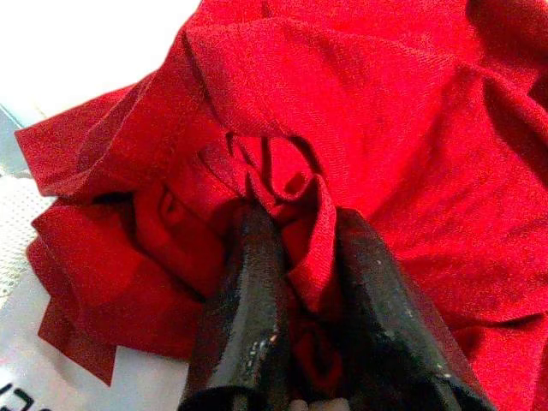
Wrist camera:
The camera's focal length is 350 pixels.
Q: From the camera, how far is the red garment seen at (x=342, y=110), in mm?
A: 88
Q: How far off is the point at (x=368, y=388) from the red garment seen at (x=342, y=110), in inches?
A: 2.5
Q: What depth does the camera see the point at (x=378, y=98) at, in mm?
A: 88
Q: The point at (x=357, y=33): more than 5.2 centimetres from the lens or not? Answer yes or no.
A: yes
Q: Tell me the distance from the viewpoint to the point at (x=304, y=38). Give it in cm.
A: 7.9
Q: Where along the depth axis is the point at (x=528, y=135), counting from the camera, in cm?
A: 9.4
